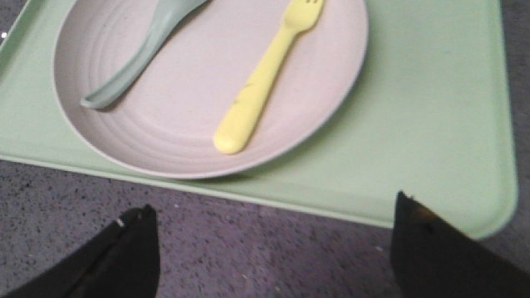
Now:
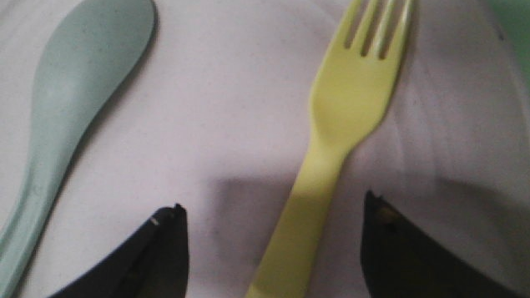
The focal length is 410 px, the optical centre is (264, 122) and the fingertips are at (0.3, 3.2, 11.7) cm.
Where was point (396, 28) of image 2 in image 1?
out of view
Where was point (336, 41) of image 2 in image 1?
out of view
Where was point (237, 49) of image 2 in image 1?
[252, 2]
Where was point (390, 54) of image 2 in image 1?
[318, 1]
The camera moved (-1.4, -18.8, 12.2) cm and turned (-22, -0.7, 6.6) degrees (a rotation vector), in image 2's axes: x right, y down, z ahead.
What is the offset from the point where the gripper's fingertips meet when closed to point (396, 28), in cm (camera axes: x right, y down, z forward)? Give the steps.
Same point in image 1: out of view, so can't triangulate
Estimated depth ≈ 13.8 cm
Right of the camera = (x - centre x) · depth / focal length = (396 - 264) · 13.8 / 410 = 4.4 cm
Down from the camera = (y - centre y) · depth / focal length = (28 - 122) · 13.8 / 410 = -3.2 cm
Offset = (right, down, depth) - fingertips = (4.4, -3.2, 13.8) - (0.3, 3.2, 11.7) = (4.1, -6.4, 2.1) cm
Between the fingers? no
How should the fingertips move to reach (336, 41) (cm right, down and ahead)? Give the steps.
Same point in image 1: out of view, so can't triangulate
Estimated depth ≈ 14.1 cm
Right of the camera = (x - centre x) · depth / focal length = (336 - 264) · 14.1 / 410 = 2.5 cm
Down from the camera = (y - centre y) · depth / focal length = (41 - 122) · 14.1 / 410 = -2.8 cm
Offset = (right, down, depth) - fingertips = (2.5, -2.8, 14.1) - (0.3, 3.2, 11.7) = (2.2, -6.0, 2.4) cm
Between the fingers? no
